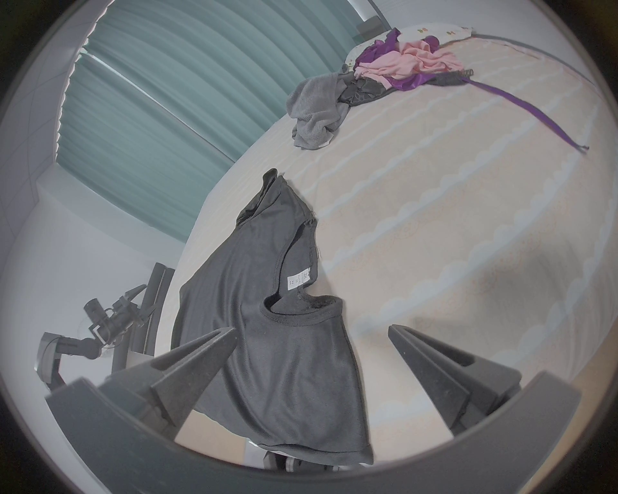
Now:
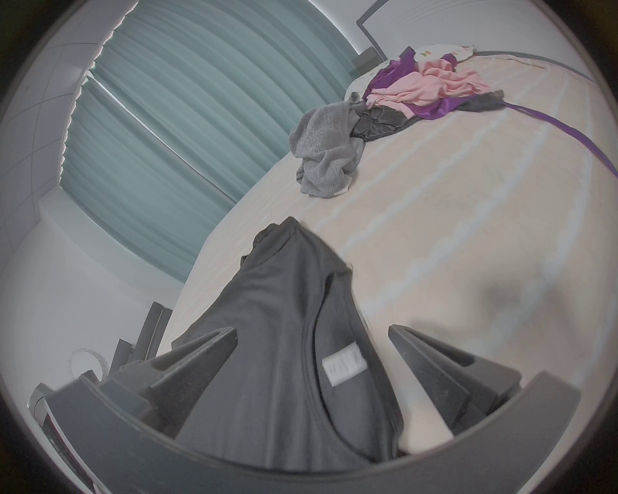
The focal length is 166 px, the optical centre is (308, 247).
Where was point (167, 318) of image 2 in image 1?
[170, 277]
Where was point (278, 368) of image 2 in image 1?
[271, 255]
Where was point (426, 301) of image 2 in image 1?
[360, 201]
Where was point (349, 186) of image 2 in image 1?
[330, 141]
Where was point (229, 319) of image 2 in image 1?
[236, 240]
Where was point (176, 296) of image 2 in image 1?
[178, 256]
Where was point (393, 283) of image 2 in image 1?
[343, 194]
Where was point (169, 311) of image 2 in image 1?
[171, 270]
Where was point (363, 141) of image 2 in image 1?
[348, 106]
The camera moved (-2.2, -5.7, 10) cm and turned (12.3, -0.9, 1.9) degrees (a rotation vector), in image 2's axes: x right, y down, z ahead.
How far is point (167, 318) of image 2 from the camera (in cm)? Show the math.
Same point in image 1: (170, 277)
Lens distortion: too large to triangulate
Depth ≈ 167.7 cm
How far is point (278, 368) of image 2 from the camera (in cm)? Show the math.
Same point in image 1: (271, 255)
Lens distortion: too large to triangulate
Depth ≈ 15.0 cm
